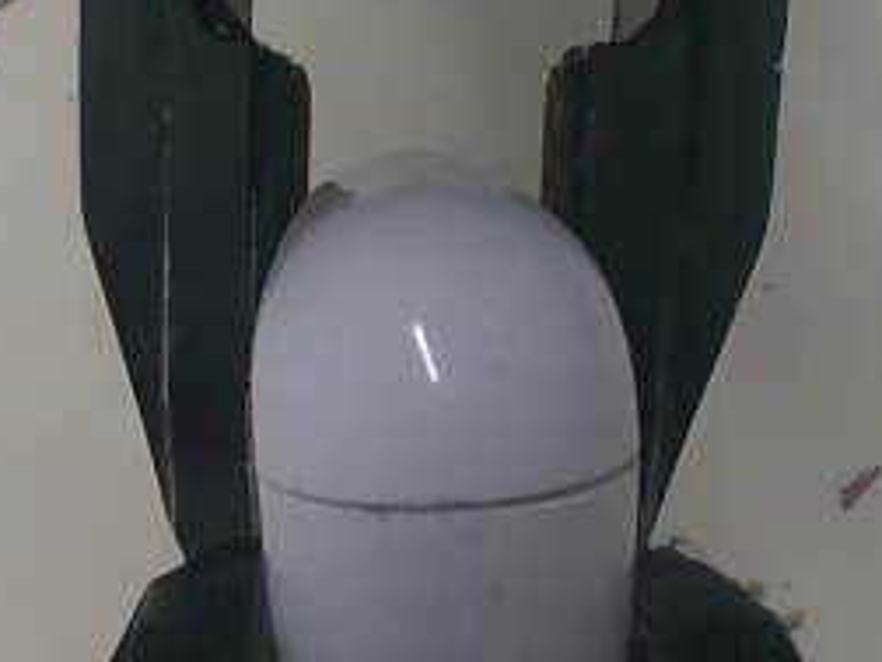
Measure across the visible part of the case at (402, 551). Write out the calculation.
Real span: about 2.1 cm
Edge pixels: (264, 551), (638, 551)
Span in the image = 638 - 264 = 374 px
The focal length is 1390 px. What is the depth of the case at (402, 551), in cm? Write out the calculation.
Depth = focal length * real span / span in the image = 1390 * 2.1 / 374 = 7.8 cm
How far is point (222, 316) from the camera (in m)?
0.100
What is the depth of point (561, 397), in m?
0.073
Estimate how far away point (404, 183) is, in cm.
8.2
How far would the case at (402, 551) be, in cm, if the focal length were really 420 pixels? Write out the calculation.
Depth = focal length * real span / span in the image = 420 * 2.1 / 374 = 2.4 cm
